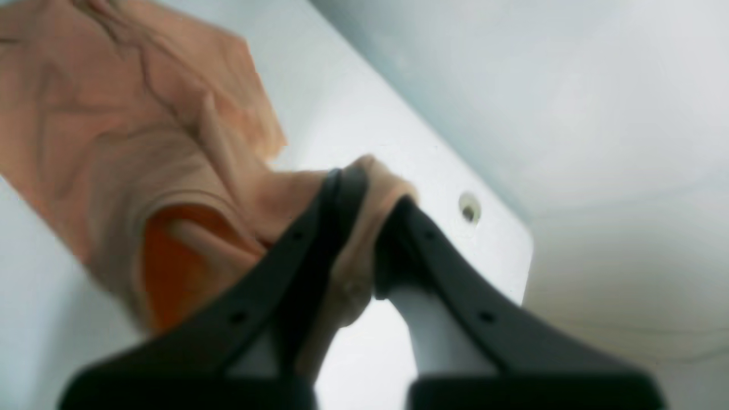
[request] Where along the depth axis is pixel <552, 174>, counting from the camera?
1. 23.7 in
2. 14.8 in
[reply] 1
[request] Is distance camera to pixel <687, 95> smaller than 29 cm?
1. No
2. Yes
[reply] 1
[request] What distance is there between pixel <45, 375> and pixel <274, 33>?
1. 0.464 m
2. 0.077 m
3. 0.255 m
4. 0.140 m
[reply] 1
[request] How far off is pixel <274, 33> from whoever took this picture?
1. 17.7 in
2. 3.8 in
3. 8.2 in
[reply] 1
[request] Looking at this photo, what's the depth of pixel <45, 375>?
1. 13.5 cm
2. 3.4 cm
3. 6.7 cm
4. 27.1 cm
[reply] 4
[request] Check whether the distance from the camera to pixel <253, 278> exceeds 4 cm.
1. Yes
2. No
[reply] 1
